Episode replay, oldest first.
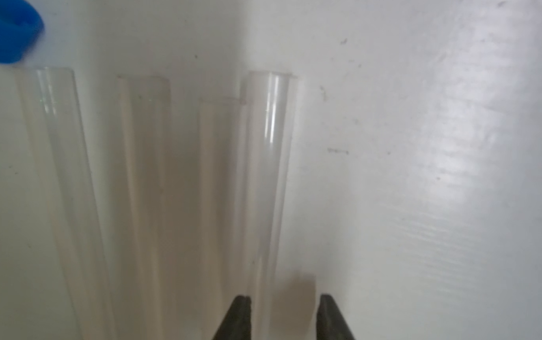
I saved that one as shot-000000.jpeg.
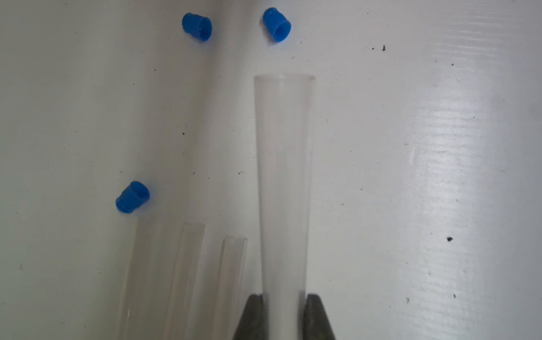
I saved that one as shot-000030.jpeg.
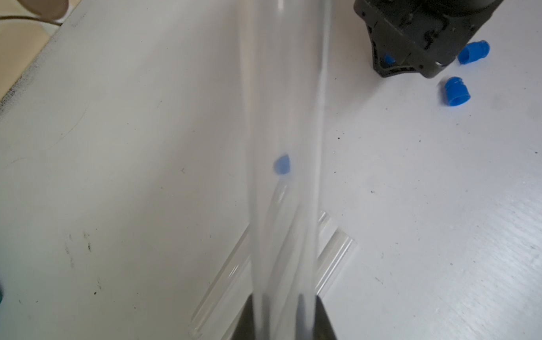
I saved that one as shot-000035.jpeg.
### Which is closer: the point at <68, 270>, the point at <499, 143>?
point at <499, 143>

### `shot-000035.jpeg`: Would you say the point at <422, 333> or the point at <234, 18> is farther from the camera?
point at <234, 18>

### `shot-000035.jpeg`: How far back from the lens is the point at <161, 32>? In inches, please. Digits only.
13

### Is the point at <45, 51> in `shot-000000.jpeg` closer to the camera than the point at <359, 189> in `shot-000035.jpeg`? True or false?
true

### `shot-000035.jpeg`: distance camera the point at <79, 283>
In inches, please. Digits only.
11

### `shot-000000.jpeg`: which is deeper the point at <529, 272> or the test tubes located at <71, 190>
test tubes located at <71, 190>

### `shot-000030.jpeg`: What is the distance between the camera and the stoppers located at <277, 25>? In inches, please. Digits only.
8

